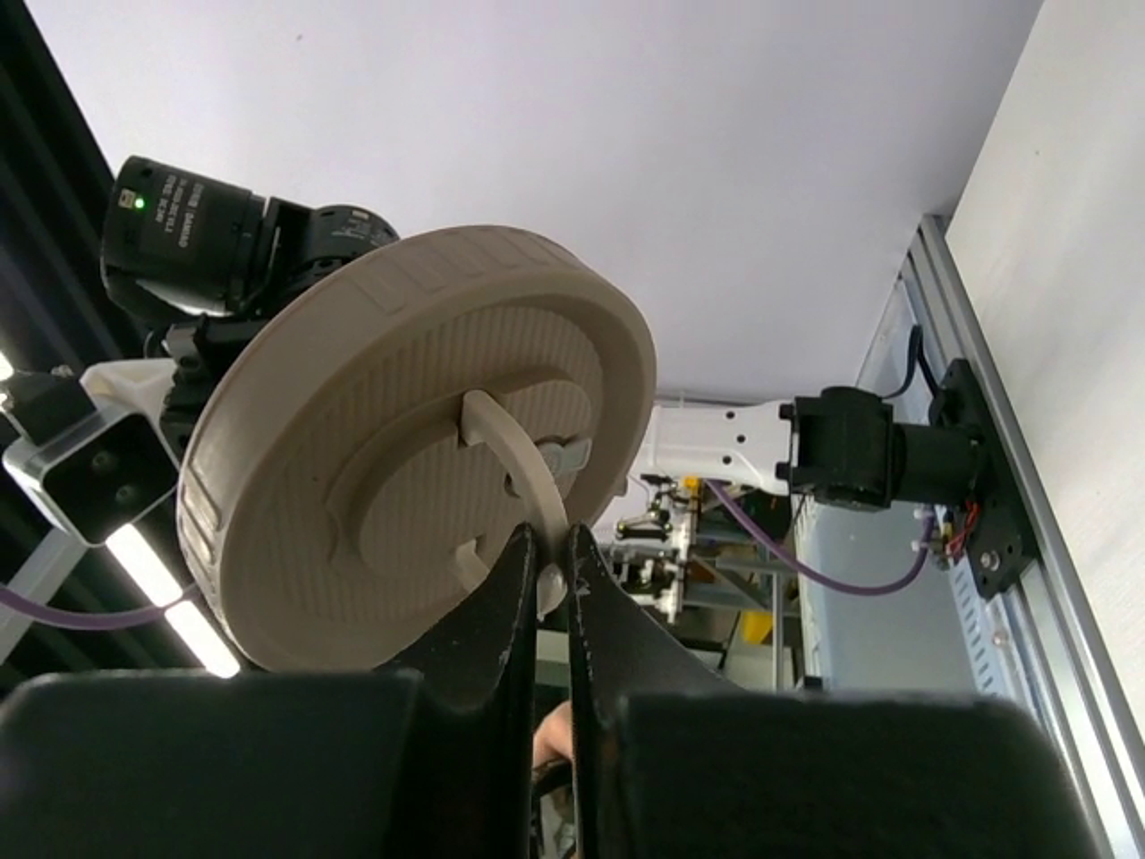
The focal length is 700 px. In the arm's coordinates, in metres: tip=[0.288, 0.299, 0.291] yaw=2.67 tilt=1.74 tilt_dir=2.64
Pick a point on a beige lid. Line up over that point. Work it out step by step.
Beige lid: pixel (335, 493)
Where the gripper would land: (554, 530)
Gap right in the picture: about -0.008 m
Gap up in the picture: about -0.012 m (as if seen from straight overhead; perspective puts the point's pixel above the landing spot)
Picture right, in the arm's axes = (cos(yaw), sin(yaw)) = (cos(2.67), sin(2.67)) = (-0.891, 0.454)
Picture up, in the arm's axes = (-sin(yaw), cos(yaw)) = (-0.454, -0.891)
Move = gap right * picture right + gap up * picture up = -0.008 * (-0.891, 0.454) + (-0.012) * (-0.454, -0.891) = (0.013, 0.007) m
Target = tip + move = (0.288, 0.299) + (0.013, 0.007) = (0.301, 0.306) m
Length of the move = sqrt(0.013^2 + 0.007^2) = 0.015 m
Lined up before the move (within 0.02 m)? 0.015 < 0.02, so yes
